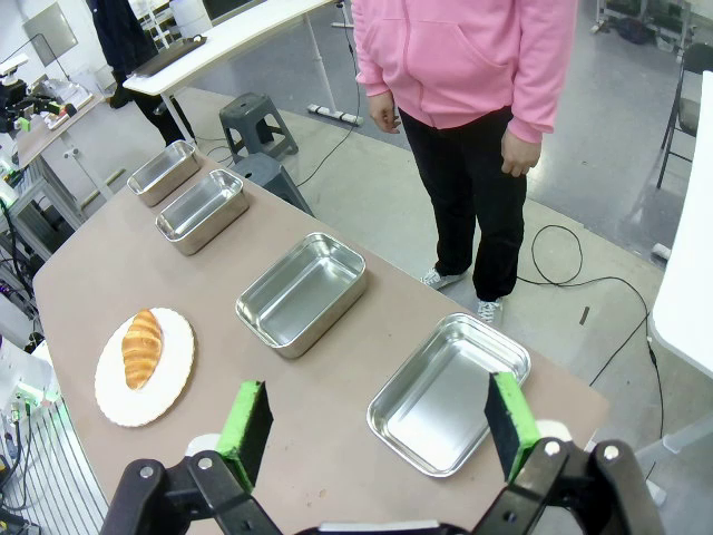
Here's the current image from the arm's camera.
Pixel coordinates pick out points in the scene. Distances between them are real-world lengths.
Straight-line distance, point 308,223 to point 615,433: 4.1 feet.
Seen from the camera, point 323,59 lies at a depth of 10.8 feet.
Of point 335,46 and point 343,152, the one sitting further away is point 335,46.
